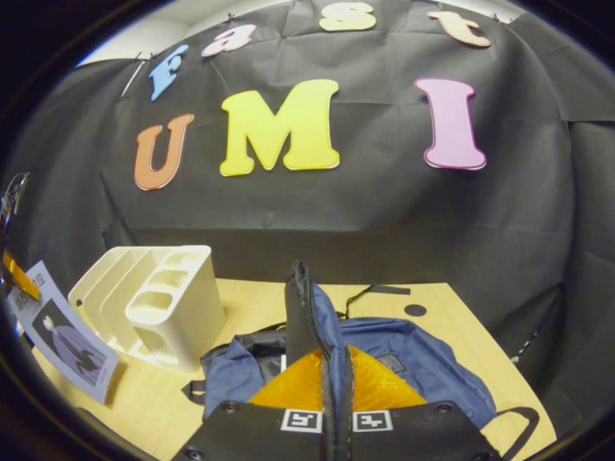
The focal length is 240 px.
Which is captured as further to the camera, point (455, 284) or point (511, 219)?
point (455, 284)

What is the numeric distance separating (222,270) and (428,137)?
756mm

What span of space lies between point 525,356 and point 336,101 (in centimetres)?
113.7

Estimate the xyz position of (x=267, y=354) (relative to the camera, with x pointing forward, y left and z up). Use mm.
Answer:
(378, 80, -251)

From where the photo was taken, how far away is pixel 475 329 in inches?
15.32

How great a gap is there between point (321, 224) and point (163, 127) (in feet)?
2.559

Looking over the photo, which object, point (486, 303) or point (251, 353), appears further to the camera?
point (486, 303)

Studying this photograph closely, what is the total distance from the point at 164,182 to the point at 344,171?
0.643m

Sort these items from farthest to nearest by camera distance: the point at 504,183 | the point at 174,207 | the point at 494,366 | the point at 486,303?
the point at 174,207 > the point at 486,303 > the point at 504,183 > the point at 494,366

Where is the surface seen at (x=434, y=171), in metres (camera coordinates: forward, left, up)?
(0.506, -0.297, 0.174)

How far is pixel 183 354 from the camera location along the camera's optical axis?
1.032 ft

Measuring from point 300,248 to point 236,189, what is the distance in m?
0.278

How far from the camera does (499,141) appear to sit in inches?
17.04

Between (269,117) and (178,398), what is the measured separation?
2.539ft

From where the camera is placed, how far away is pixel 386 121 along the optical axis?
0.523 metres

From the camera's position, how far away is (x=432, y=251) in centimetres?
58.3

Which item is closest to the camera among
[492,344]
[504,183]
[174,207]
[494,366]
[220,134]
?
[494,366]

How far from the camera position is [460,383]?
0.211 m

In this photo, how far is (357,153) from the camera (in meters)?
0.563

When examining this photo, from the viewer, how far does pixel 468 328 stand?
40.0 centimetres

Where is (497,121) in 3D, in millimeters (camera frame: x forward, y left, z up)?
(419, -480, 363)

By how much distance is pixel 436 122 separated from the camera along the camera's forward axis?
1.551 feet

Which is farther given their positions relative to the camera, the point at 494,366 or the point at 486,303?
the point at 486,303
